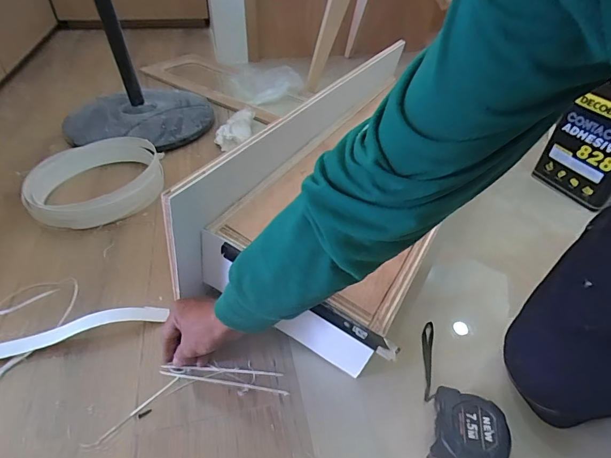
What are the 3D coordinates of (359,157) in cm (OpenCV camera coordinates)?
(4.0, -5.3, 27.5)

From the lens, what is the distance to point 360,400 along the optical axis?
1.570 feet

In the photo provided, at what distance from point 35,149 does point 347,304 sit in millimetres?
887

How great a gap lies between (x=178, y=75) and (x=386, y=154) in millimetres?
1190

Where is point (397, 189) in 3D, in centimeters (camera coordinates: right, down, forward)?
(6.4, -2.8, 26.2)

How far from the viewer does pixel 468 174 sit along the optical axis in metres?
0.251

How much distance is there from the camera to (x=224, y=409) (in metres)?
0.465

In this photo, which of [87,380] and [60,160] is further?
[60,160]

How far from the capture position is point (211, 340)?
0.433 metres

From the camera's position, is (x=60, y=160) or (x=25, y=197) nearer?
(x=25, y=197)

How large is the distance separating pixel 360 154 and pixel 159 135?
0.749 meters

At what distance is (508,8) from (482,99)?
0.045 m

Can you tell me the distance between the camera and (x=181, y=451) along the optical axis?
0.429 meters

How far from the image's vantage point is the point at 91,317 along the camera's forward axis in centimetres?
51.9

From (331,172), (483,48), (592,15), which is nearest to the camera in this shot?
(592,15)

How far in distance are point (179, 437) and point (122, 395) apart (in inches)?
3.79

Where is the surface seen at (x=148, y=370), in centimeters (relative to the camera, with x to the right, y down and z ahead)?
(-20.9, 18.8, 49.6)

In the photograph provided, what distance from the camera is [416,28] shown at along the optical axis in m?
1.506

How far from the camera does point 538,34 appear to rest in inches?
7.31

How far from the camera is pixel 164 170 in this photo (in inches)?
33.58

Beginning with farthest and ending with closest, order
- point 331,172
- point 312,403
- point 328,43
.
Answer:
point 328,43
point 312,403
point 331,172

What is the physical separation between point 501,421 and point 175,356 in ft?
1.328

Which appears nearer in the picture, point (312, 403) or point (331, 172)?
point (331, 172)
